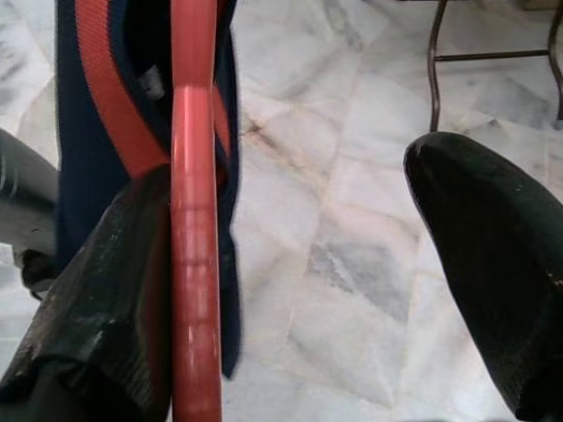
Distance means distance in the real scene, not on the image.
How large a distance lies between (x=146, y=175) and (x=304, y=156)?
1.013 m

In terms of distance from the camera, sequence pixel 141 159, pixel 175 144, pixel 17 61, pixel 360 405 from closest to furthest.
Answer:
1. pixel 175 144
2. pixel 141 159
3. pixel 360 405
4. pixel 17 61

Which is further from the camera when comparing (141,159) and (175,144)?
(141,159)

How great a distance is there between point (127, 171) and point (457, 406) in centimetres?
94.0

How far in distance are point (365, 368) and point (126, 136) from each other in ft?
2.814

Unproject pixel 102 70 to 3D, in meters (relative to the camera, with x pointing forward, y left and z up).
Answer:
(0.102, 0.043, 0.034)

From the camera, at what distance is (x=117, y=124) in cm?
10.6

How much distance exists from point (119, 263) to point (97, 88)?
58mm

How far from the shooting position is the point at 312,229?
0.997m

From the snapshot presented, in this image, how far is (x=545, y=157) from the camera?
1255 millimetres

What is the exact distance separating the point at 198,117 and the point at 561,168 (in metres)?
1.420

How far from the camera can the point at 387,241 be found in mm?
1019

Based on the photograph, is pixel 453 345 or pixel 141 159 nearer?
pixel 141 159

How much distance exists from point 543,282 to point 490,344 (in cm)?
1.8

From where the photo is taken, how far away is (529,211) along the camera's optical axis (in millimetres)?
68

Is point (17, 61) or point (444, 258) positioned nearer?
point (444, 258)

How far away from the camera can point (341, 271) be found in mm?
960

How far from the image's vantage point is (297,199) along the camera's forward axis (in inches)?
40.41

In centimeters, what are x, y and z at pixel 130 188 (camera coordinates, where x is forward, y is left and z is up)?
(8.5, 3.0, 0.4)

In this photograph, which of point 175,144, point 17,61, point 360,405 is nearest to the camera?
point 175,144

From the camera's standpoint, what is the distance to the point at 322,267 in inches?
37.63

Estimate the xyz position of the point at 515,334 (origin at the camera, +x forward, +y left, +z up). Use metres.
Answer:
(0.067, -0.036, -0.019)

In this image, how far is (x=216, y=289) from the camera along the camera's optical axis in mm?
75
